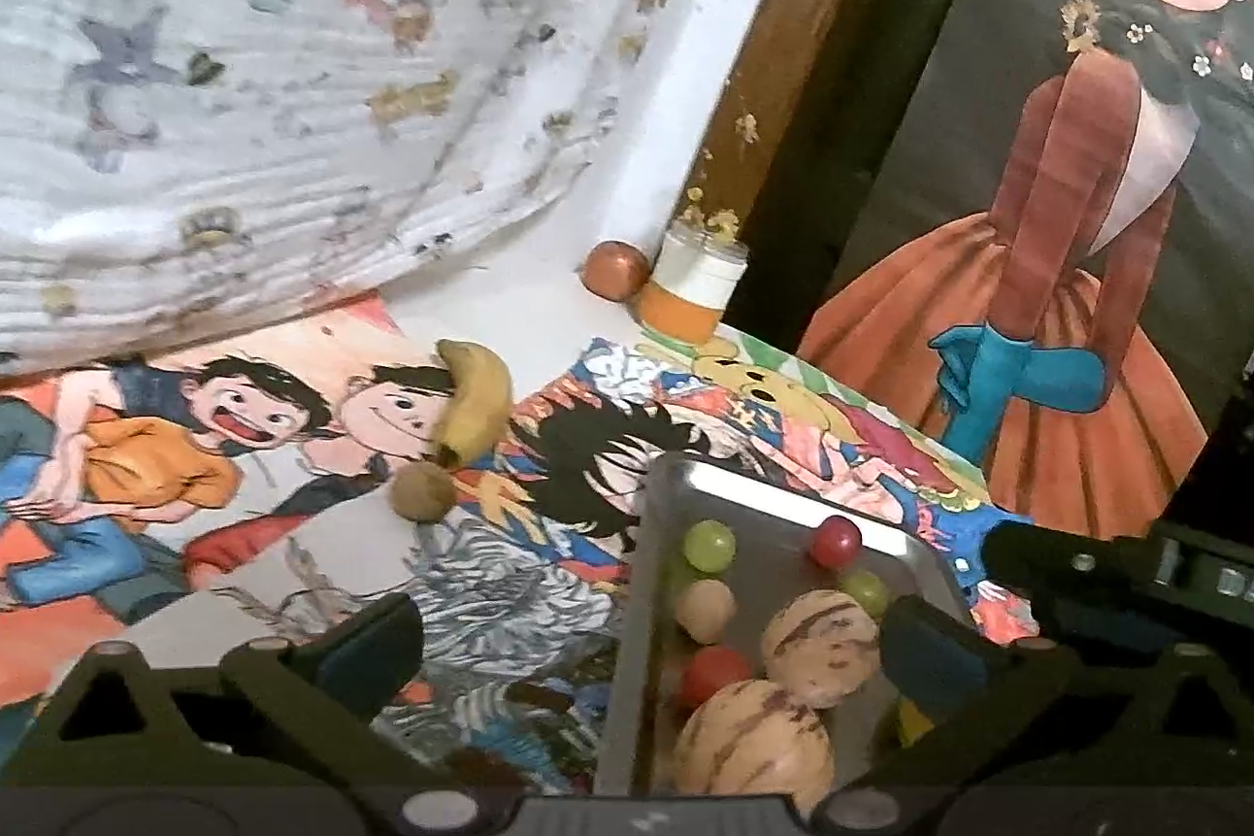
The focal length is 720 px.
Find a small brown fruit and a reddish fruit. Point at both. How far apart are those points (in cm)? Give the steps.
Small brown fruit: at (420, 491), depth ≈ 29.6 cm
Reddish fruit: at (706, 667), depth ≈ 26.1 cm
Offset in the image plane ≈ 13.5 cm
Depth offset = 29.6 − 26.1 = 3.5 cm
Distance = √(offset in the image plane² + depth offset²) = √(13.5² + 3.5²) = 13.9 cm
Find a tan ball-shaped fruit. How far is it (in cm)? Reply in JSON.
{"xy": [749, 741], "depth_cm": 19.8}
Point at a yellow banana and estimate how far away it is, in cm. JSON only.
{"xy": [475, 421], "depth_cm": 34.4}
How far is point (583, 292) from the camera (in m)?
0.711
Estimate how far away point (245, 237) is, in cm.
29.2
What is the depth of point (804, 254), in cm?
93.3
